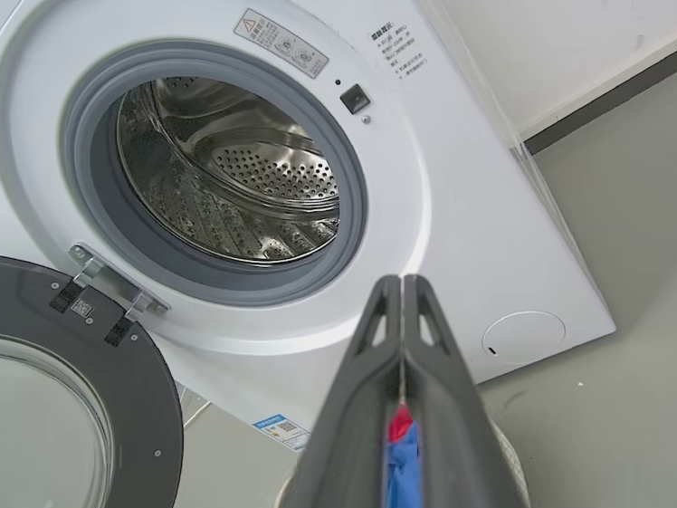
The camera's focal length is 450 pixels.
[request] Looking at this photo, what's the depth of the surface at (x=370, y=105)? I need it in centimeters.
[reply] Depth: 44.4cm.
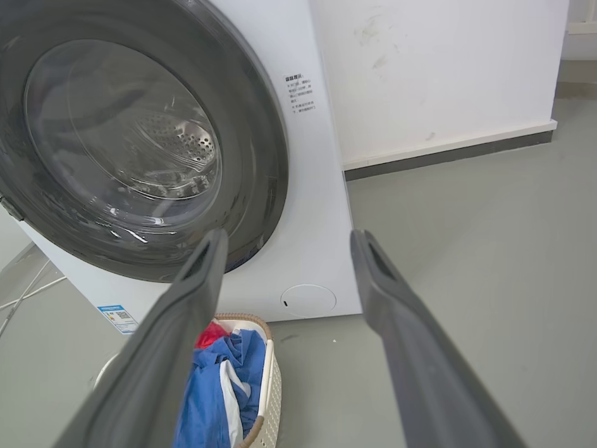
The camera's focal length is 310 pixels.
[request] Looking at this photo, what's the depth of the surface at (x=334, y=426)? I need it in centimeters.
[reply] Depth: 54.5cm.
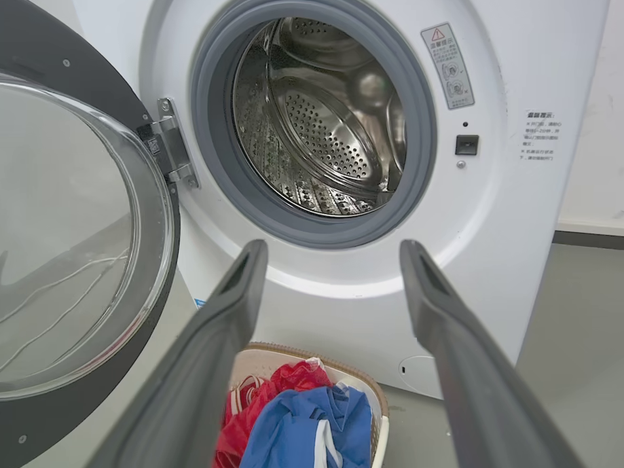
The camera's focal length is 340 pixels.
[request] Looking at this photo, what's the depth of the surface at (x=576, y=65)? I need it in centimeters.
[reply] Depth: 26.5cm.
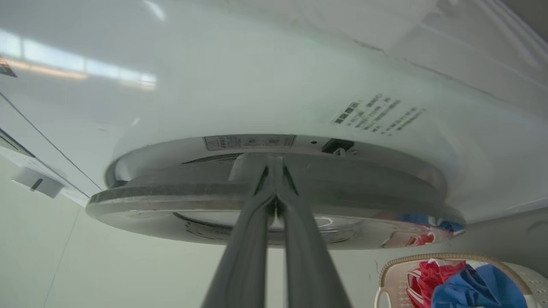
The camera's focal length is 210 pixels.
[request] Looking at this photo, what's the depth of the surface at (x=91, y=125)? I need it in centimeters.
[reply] Depth: 15.1cm.
